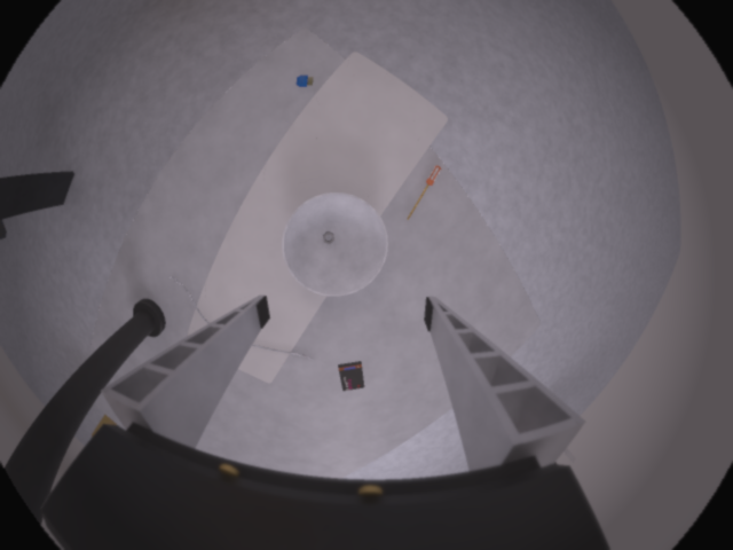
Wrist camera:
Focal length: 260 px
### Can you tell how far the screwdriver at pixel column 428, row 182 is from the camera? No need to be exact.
43 centimetres

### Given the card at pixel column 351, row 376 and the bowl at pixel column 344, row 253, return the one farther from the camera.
the card

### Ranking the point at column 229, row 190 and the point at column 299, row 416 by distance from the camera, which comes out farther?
the point at column 299, row 416

